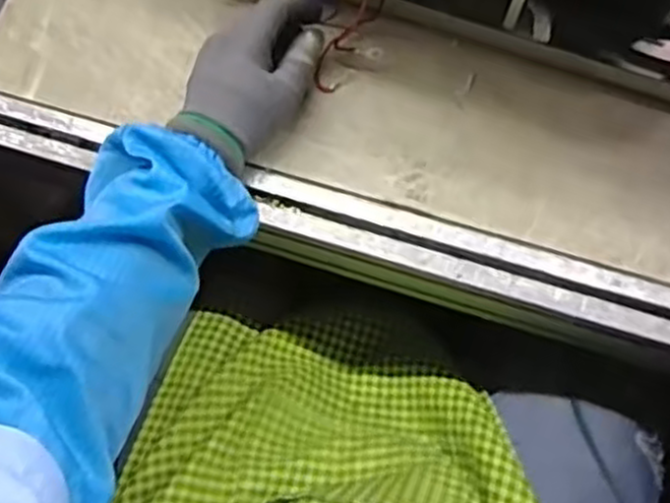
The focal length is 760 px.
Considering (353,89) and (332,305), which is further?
(332,305)

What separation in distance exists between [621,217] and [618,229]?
0.034ft

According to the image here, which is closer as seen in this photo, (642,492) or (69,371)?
(69,371)

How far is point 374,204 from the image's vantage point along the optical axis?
1.852 ft

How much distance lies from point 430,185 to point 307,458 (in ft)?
0.786

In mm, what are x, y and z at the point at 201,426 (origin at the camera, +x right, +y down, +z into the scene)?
(-109, 139, 629)

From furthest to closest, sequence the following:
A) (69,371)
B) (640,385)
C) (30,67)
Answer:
(640,385), (30,67), (69,371)

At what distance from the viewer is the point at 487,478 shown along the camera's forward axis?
0.607 metres

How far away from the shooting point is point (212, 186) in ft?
1.625

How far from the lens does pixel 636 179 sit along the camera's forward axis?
0.563 meters

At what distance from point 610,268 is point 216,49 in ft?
1.038

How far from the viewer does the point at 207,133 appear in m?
0.521

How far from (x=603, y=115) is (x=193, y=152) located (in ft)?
1.009

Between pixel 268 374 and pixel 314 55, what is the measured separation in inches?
11.04

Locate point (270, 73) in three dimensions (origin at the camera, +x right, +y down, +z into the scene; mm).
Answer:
(-45, -124, 516)

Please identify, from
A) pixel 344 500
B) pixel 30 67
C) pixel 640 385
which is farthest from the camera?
pixel 640 385

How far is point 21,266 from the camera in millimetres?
449

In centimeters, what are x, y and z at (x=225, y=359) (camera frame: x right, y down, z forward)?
(-9.5, 9.2, 66.9)

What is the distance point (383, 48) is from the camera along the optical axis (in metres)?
0.586

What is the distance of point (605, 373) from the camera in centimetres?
69.9

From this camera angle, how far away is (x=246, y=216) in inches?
20.18

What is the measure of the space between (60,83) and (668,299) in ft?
1.571
